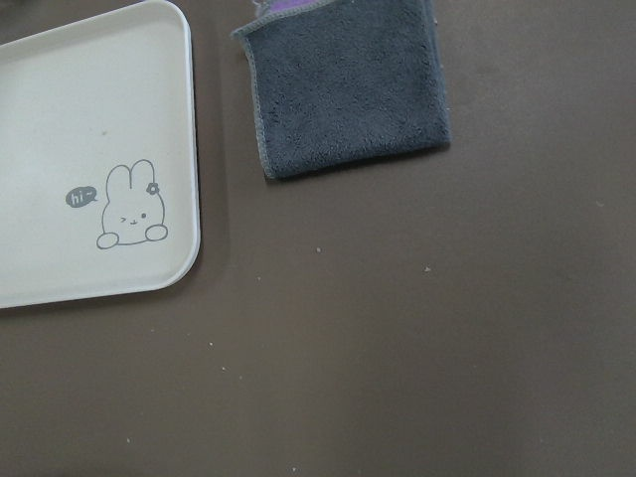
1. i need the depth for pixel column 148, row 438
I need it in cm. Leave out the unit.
31.1
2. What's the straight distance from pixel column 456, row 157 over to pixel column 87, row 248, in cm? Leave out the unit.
27.2
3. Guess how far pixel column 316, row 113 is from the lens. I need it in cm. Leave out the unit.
30.4
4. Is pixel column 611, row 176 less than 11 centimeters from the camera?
nope
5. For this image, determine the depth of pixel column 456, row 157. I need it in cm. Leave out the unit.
28.5
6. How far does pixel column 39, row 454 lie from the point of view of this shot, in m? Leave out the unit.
0.332
